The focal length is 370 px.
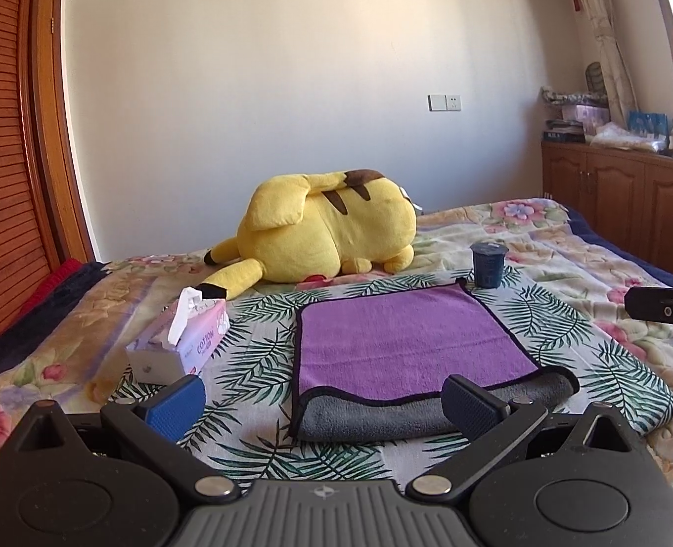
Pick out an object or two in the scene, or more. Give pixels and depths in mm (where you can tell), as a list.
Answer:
- dark blue cup [488,264]: 591 mm
- purple towel [402,341]: 472 mm
- pink tissue box [184,341]: 423 mm
- grey band [372,420]
- yellow plush toy [328,232]: 760 mm

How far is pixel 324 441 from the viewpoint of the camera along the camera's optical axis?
323 millimetres

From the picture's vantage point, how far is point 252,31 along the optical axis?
1.464 metres

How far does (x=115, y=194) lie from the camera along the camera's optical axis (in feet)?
5.439

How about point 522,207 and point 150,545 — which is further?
point 522,207

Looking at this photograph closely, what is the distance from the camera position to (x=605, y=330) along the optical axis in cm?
46.0

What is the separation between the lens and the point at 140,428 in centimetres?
7.5

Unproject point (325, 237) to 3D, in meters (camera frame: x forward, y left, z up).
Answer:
(0.754, 0.023, 0.073)

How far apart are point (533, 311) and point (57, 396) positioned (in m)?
0.731

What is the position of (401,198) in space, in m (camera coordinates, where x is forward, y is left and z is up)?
(0.775, -0.140, 0.162)

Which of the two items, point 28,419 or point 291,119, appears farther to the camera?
point 291,119

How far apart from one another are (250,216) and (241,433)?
18.34 inches

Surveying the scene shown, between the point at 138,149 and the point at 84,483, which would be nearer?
the point at 84,483

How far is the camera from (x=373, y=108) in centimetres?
165.2

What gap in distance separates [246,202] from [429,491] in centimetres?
180.5

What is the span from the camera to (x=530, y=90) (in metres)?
1.642

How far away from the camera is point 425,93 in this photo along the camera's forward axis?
163.8 cm

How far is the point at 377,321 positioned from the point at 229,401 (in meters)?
0.245
